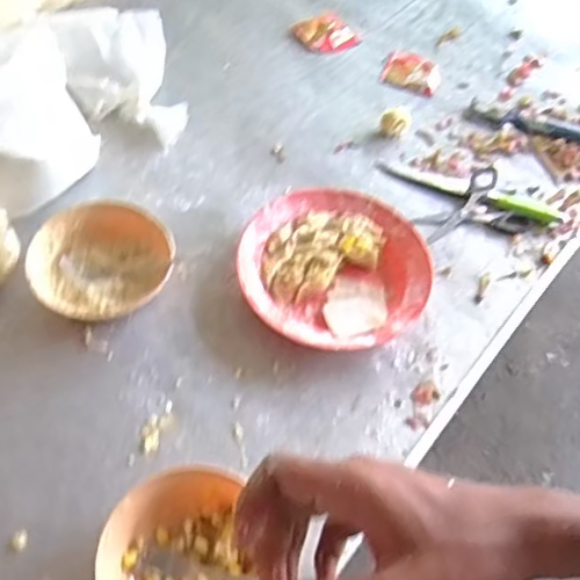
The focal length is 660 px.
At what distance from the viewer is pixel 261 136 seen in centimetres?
84.9

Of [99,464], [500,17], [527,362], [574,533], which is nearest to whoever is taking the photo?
[574,533]

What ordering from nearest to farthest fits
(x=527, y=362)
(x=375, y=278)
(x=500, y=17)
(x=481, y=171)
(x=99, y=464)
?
1. (x=99, y=464)
2. (x=375, y=278)
3. (x=481, y=171)
4. (x=500, y=17)
5. (x=527, y=362)

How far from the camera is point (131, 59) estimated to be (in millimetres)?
880

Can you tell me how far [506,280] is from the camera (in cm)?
76.3

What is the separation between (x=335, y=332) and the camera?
0.685 m

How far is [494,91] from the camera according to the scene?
3.098 ft

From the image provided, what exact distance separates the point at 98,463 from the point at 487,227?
0.521 m

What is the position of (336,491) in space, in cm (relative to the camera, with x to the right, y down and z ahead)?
(2.2, 9.5, 31.0)

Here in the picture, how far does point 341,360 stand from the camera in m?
0.692

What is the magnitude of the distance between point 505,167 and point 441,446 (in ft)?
2.334

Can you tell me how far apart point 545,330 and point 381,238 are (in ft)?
3.114

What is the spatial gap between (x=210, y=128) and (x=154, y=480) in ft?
1.539

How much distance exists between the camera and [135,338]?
26.50 inches

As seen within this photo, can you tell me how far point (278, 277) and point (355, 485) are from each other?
0.411m

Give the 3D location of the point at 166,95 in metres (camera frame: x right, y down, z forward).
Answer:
(-0.161, -0.253, 0.853)

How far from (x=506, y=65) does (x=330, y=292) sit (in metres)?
0.496

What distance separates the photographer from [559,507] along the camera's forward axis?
30.5 centimetres

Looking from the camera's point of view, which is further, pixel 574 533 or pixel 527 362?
pixel 527 362

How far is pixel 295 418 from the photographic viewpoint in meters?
0.647

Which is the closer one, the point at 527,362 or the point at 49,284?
the point at 49,284

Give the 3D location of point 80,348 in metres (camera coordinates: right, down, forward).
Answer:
(-0.210, 0.059, 0.657)

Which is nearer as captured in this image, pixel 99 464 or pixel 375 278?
pixel 99 464
